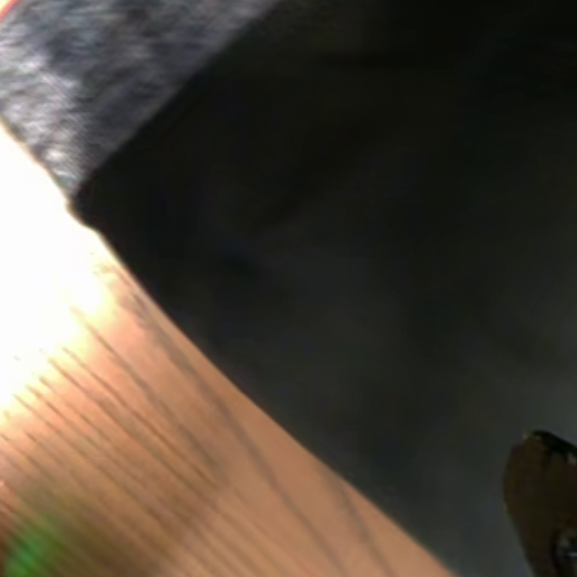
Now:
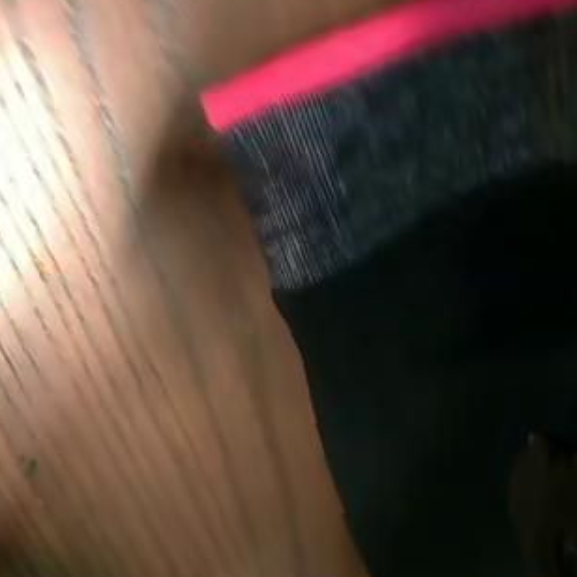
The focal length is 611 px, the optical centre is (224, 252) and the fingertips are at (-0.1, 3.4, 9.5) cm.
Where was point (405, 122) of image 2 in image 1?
[114, 1]
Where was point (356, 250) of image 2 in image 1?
[115, 138]
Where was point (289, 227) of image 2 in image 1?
[44, 141]
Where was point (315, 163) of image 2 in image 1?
[36, 75]
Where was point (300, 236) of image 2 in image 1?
[57, 146]
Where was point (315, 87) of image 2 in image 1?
[12, 3]
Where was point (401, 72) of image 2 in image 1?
out of view
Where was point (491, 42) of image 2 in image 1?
out of view
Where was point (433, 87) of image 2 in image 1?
out of view
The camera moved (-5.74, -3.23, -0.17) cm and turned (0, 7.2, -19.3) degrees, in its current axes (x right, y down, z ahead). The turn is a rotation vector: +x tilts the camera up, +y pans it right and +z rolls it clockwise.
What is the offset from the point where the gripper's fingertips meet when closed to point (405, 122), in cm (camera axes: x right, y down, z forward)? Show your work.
In image 1: (114, 1)
Lens distortion: small
Corrected for the turn = (114, 1) rotated by (0, -7.2, 19.3) degrees = (127, -40)
Disparity in x = 127 - 405 = -278 px
Pixels from centre = 127 - 224 = -97 px
Depth = (focal length * move right - pixels from centre * move ahead) / disparity = (611 * (-5.74) - (-97) * (-0.17)) / (-278) = (-3507.14 - 16.49) / (-278) = -3523.63 / (-278) = 12.7 cm
Right of the camera = (x - centre x) * depth / focal length = (405 - 224) * 12.7 / 611 = 3.8 cm
Down from the camera = (y - centre y) * depth / focal length = (122 - 252) * 12.7 / 611 = -2.7 cm
From the fingertips = (right, down, depth) - fingertips = (3.8, -2.7, 12.7) - (-0.1, 3.4, 9.5) = (3.9, -6.1, 3.2) cm
Between the fingers? no
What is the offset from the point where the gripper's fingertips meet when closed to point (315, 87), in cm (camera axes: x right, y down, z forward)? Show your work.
In image 1: (12, 3)
Lens distortion: small
Corrected for the turn = (12, 3) rotated by (0, -7.2, 19.3) degrees = (24, -80)
Disparity in x = 24 - 315 = -291 px
Pixels from centre = 24 - 224 = -200 px
Depth = (focal length * move right - pixels from centre * move ahead) / disparity = (611 * (-5.74) - (-200) * (-0.17)) / (-291) = (-3507.14 - 34) / (-291) = -3541.14 / (-291) = 12.2 cm
Right of the camera = (x - centre x) * depth / focal length = (315 - 224) * 12.2 / 611 = 1.8 cm
Down from the camera = (y - centre y) * depth / focal length = (87 - 252) * 12.2 / 611 = -3.3 cm
From the fingertips = (right, down, depth) - fingertips = (1.8, -3.3, 12.2) - (-0.1, 3.4, 9.5) = (1.9, -6.7, 2.7) cm
Between the fingers? no
